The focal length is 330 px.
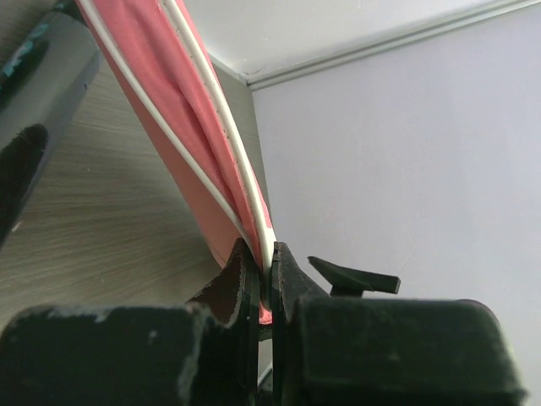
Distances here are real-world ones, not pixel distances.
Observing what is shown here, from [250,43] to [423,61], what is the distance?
1.399ft

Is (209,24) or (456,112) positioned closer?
(209,24)

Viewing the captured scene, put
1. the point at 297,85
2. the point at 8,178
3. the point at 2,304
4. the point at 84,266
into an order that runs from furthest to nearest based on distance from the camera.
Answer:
the point at 297,85, the point at 84,266, the point at 2,304, the point at 8,178

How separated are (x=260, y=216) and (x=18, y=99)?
277 mm

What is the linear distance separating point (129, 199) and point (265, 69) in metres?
0.60

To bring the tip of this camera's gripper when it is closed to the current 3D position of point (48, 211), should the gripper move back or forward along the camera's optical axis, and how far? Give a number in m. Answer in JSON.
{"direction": "forward", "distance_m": 0.193}

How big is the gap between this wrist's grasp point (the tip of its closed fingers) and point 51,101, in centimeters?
27.3

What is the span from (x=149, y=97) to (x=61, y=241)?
31.1 centimetres

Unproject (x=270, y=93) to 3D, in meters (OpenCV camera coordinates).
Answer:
(-0.004, -0.320, 0.952)

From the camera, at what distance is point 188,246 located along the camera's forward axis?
1.814 feet

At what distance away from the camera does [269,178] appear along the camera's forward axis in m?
0.96

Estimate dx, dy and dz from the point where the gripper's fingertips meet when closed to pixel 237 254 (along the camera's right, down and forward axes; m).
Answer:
(-0.009, -0.001, -0.030)

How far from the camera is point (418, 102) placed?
2.693ft

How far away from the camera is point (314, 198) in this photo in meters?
0.92

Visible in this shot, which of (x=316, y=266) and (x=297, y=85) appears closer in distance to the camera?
(x=316, y=266)

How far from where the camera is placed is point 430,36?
79.7 cm

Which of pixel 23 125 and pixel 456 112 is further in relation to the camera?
pixel 456 112

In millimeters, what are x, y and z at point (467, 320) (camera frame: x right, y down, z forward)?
(20, 12, 33)

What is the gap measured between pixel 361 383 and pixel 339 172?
89.0 centimetres

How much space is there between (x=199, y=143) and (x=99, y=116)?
37.5cm

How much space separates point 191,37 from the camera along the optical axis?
108 millimetres

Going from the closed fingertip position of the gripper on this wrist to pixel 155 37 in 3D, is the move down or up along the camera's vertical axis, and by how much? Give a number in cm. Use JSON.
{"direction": "up", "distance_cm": 7.2}

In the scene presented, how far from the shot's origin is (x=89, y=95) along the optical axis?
16.29 inches

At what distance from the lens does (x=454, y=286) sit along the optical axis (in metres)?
0.81

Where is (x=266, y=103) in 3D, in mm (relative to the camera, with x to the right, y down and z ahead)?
(-13, -291, 956)

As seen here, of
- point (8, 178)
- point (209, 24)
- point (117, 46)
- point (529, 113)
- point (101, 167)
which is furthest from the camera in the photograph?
point (529, 113)

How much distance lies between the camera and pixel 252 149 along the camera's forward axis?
0.88 m
